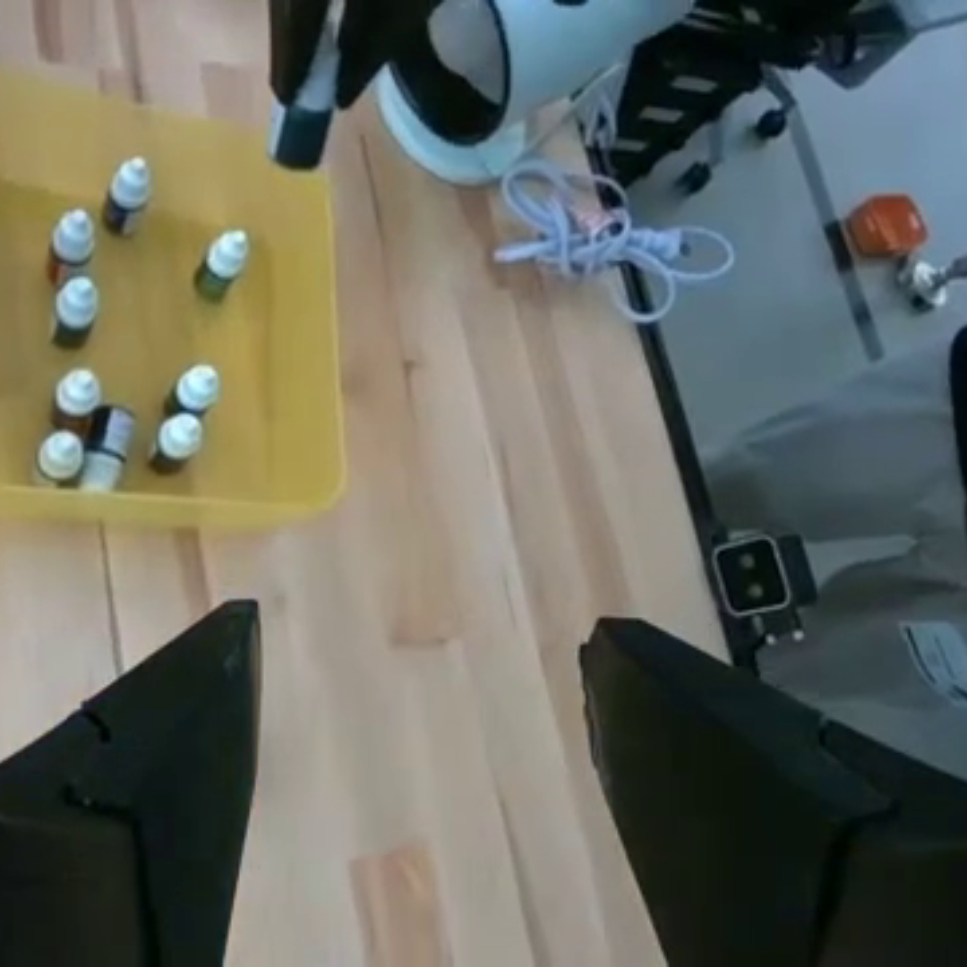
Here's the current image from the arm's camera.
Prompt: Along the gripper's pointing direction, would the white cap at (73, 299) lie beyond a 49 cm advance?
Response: No.

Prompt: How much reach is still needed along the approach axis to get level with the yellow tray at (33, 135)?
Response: Approx. 33.6 cm.

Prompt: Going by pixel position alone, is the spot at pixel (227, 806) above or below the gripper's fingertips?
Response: In the picture, the spot at pixel (227, 806) is below the gripper's fingertips.

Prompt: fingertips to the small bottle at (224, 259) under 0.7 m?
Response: Yes.

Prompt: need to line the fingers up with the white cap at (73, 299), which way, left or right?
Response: The answer is left.

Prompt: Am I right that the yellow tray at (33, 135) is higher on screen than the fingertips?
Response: Yes.

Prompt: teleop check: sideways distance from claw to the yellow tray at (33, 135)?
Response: Just about 16.0 cm to the left.

